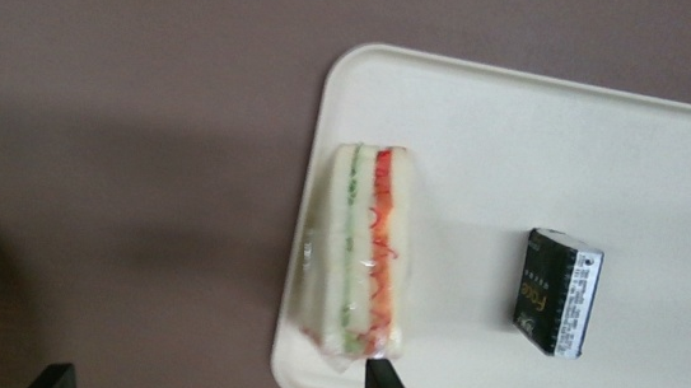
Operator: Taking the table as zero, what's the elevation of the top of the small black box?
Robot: It reaches 57 mm.
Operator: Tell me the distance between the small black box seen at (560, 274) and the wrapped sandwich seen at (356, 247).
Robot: ~135 mm
